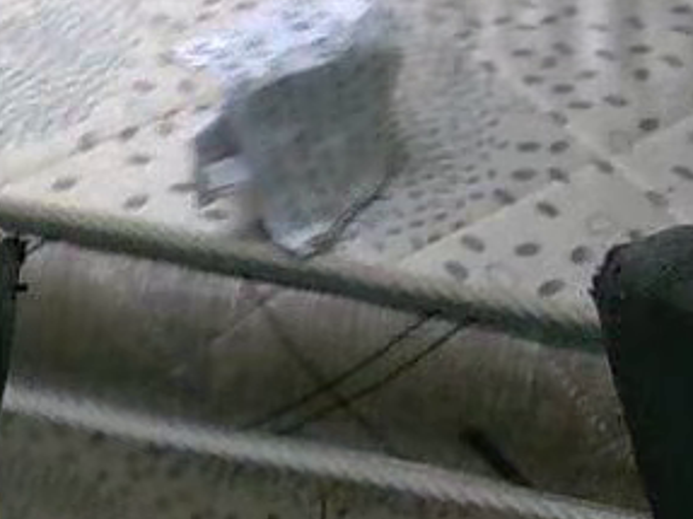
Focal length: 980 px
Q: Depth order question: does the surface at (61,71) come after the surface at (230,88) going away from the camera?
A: yes
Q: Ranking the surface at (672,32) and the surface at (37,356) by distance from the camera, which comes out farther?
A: surface at (672,32)
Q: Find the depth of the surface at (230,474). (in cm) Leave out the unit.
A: 37
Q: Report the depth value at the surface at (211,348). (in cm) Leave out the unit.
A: 33
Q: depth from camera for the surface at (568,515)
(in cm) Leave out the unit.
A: 34
